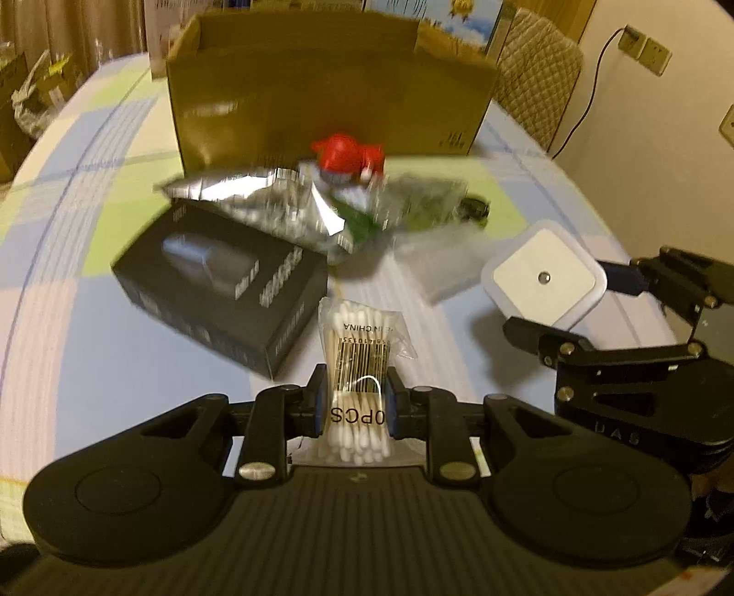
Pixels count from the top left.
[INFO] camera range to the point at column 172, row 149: 32.7 centimetres
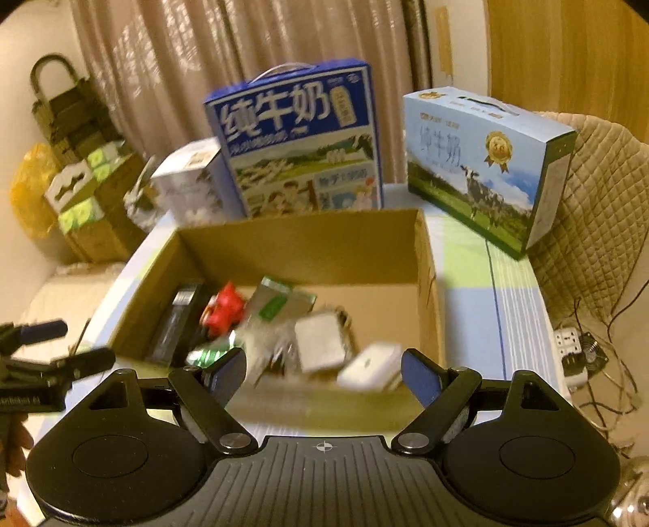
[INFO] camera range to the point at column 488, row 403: 7.8 centimetres
